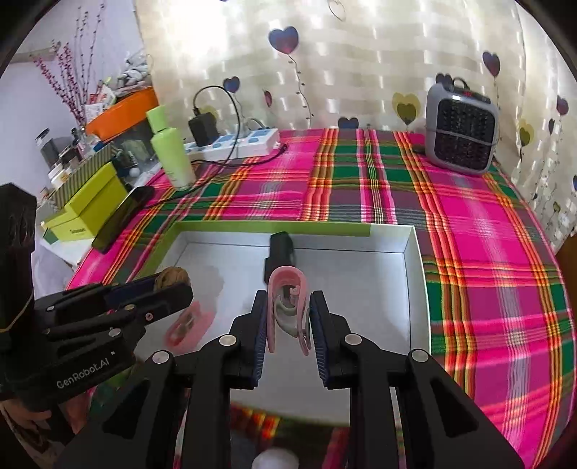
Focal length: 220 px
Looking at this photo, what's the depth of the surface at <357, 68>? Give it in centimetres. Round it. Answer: 33 cm
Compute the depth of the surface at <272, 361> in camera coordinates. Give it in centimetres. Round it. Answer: 15 cm
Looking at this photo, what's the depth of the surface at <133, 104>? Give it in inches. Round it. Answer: 14 in
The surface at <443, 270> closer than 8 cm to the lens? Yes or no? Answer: No
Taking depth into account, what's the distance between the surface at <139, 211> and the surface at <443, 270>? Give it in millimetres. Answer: 454 mm
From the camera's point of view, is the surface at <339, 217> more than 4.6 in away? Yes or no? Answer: Yes
